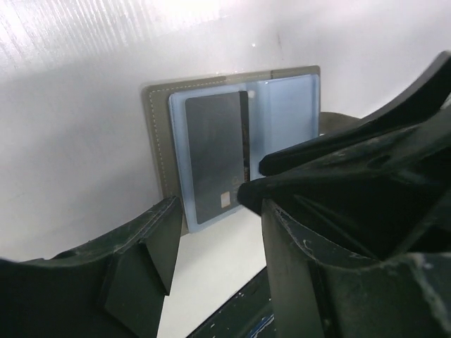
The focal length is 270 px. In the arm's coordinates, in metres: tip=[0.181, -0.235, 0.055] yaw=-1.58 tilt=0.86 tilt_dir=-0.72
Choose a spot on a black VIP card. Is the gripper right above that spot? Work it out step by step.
Black VIP card: pixel (216, 117)
Going straight down, the gripper lands at: (181, 179)
Error right in the picture ~ 0.028 m
Error up in the picture ~ 0.039 m
Picture right, in the arm's axes = (cos(yaw), sin(yaw)) = (cos(-1.58), sin(-1.58)) = (-0.009, -1.000)
Picture up, in the arm's axes = (-sin(yaw), cos(yaw)) = (1.000, -0.009)
Move = error right * picture right + error up * picture up = 0.028 * (-0.009, -1.000) + 0.039 * (1.000, -0.009) = (0.039, -0.028) m
Goal = tip + move = (0.181, -0.235) + (0.039, -0.028) = (0.220, -0.263) m
Length of the move = sqrt(0.039**2 + (-0.028)**2) = 0.048 m
Lined up (within 0.02 m)? 0.048 >= 0.02, so no
